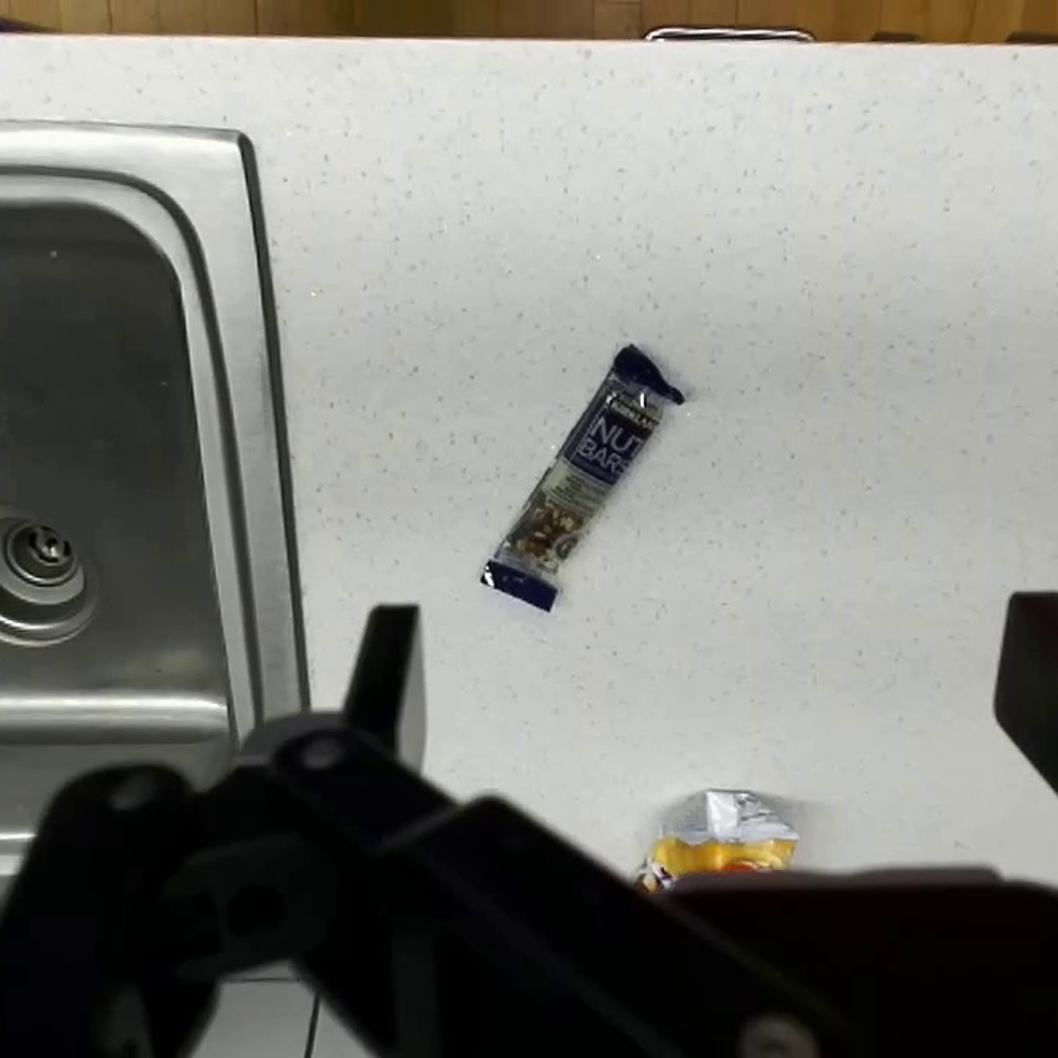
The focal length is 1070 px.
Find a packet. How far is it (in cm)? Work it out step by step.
Position in the image: (584, 479)
Edges: (510, 595), (657, 365)
Size in pixels = √((657 − 510)² + (595 − 365)²) = 273 px
Actual size ≈ 16.4 cm
Distance = focal length × actual size / size in pixels = 1070 × 16.4 / 273 = 64.3 cm
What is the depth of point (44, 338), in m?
0.709
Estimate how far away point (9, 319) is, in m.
0.703
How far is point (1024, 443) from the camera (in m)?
0.618
